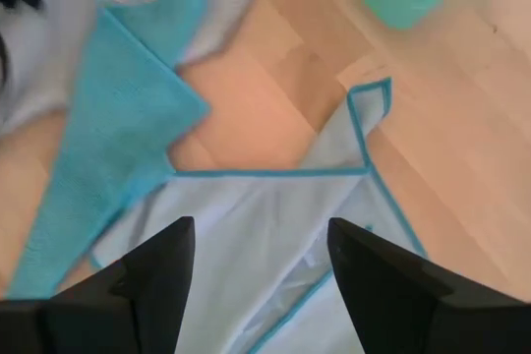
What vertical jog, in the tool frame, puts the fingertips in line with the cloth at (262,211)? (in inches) Down: 3.1 inches.
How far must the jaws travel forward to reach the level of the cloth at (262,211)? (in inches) 6.7 inches.
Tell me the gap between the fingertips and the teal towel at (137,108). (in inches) 9.9 inches.
